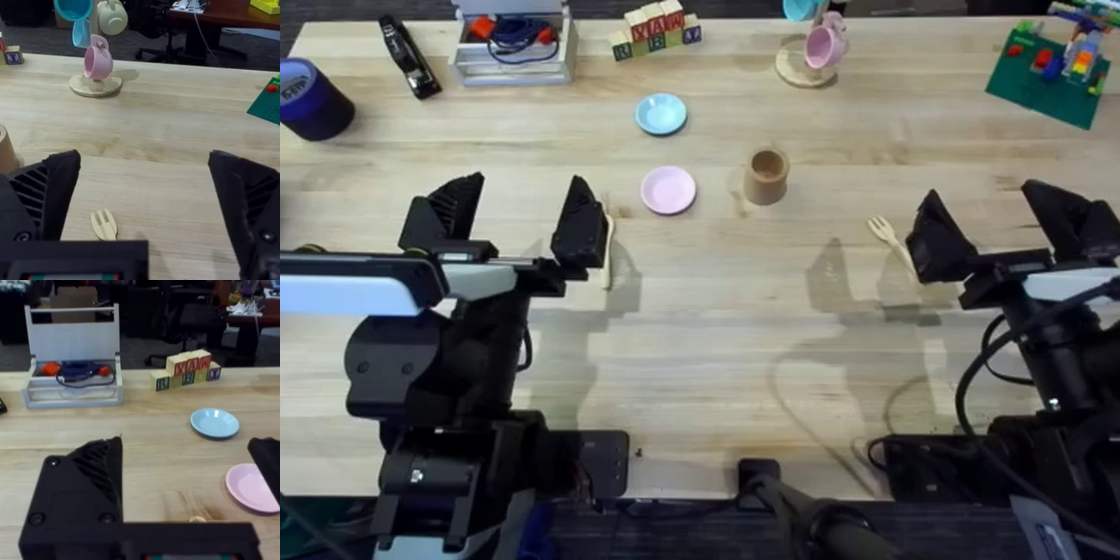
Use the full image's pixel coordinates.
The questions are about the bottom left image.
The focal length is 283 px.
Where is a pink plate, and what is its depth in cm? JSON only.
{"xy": [249, 487], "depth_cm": 37.1}
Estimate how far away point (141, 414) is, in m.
0.514
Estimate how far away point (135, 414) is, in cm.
51.6
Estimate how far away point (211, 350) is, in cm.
209.0
